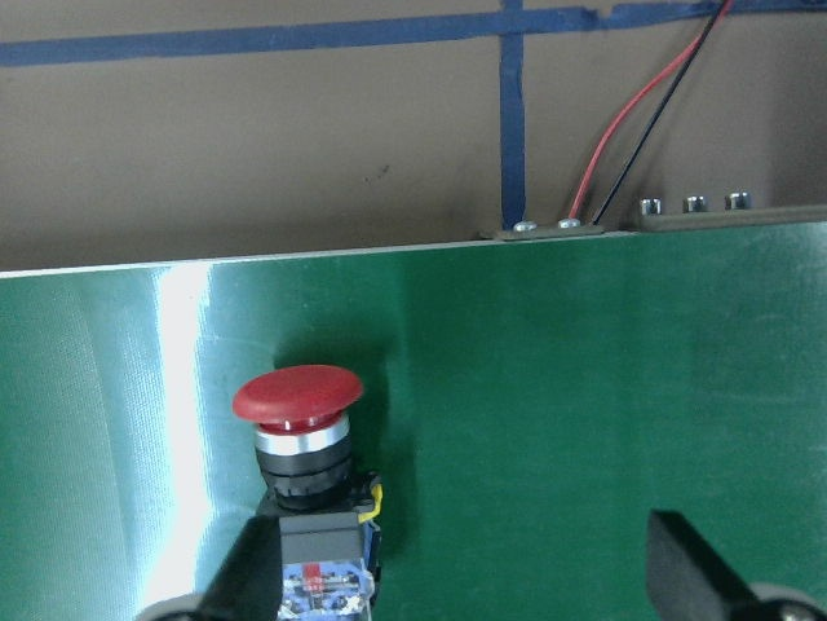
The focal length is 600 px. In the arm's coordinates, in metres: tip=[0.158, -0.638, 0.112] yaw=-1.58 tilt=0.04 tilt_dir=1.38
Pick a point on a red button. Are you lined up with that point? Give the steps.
Red button: pixel (293, 400)
Going straight down, the gripper lands at: (457, 471)
Error right in the image ~ -0.048 m
Error up in the image ~ 0.031 m
Image right, in the arm's axes = (cos(yaw), sin(yaw)) = (cos(-1.58), sin(-1.58)) = (-0.009, -1.000)
Image up, in the arm's axes = (-sin(yaw), cos(yaw)) = (1.000, -0.009)
Move = error right * image right + error up * image up = -0.048 * (-0.009, -1.000) + 0.031 * (1.000, -0.009) = (0.031, 0.048) m
Target = tip + move = (0.158, -0.638) + (0.031, 0.048) = (0.189, -0.590) m
Length of the move = sqrt(0.031**2 + 0.048**2) = 0.057 m
Lined up (within 0.02 m)? 0.057 >= 0.02, so no
